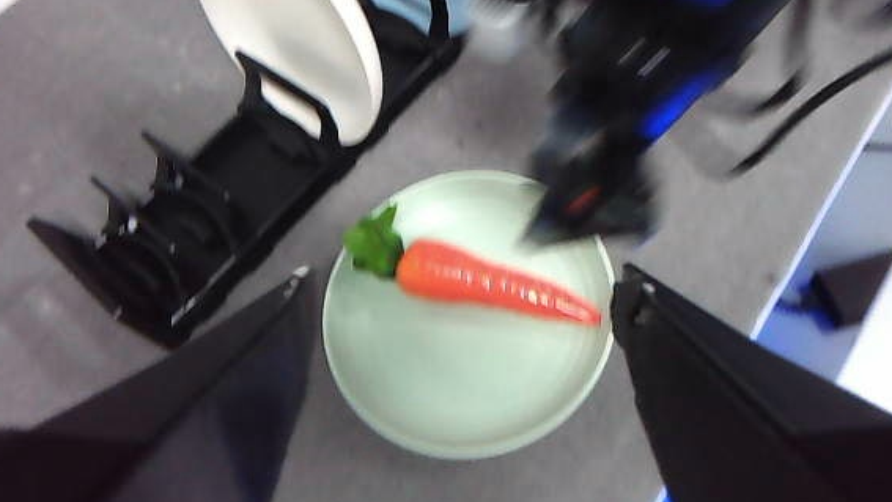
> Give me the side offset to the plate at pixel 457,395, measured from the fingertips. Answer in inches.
left 0.3 inches
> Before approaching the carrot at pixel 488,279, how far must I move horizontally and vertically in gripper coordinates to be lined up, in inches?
right 0.6 inches, down 7.3 inches
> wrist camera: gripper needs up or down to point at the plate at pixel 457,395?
down
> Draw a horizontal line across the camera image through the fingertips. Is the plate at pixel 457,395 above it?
no
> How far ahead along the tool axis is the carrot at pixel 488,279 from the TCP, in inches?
12.3 inches
